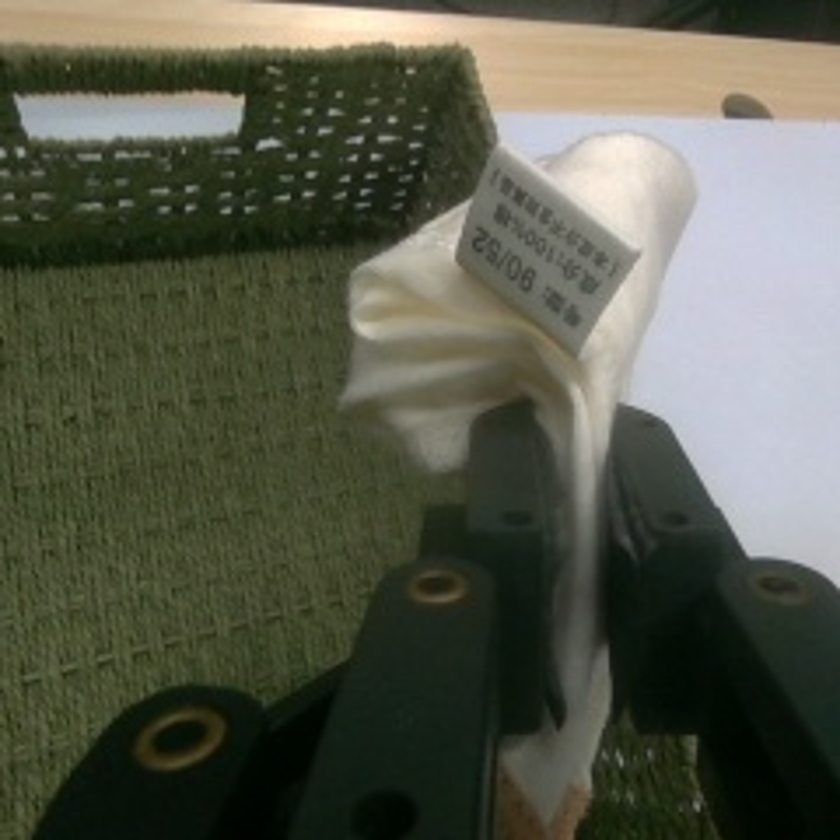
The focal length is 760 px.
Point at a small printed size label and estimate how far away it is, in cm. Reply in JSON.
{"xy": [537, 250], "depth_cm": 9.2}
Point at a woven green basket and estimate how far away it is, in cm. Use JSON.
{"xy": [78, 516], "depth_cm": 29.7}
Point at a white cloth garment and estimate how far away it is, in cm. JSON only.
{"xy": [449, 358], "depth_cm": 10.6}
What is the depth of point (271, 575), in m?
0.31
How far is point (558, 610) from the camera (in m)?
0.09
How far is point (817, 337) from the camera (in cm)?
48.4
